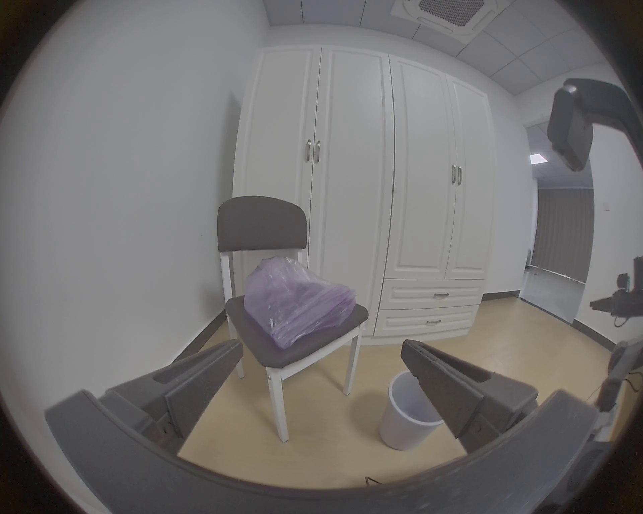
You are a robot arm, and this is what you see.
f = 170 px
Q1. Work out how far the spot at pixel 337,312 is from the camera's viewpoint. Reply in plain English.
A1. The z-distance from the camera to the spot at pixel 337,312 is 481 mm.

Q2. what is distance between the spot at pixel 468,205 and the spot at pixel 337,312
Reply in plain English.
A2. The segment joining the spot at pixel 468,205 and the spot at pixel 337,312 has a length of 983 mm.

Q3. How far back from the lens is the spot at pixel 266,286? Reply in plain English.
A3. In this image, the depth of the spot at pixel 266,286 is roughly 458 mm.

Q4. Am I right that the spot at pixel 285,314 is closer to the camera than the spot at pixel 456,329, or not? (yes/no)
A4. Yes.

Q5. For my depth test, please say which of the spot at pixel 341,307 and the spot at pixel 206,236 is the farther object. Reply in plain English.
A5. Of the spot at pixel 341,307 and the spot at pixel 206,236, the one with the larger depth is the spot at pixel 206,236.

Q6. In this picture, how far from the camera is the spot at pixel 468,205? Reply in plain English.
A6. The spot at pixel 468,205 lies at roughly 798 mm from the camera.

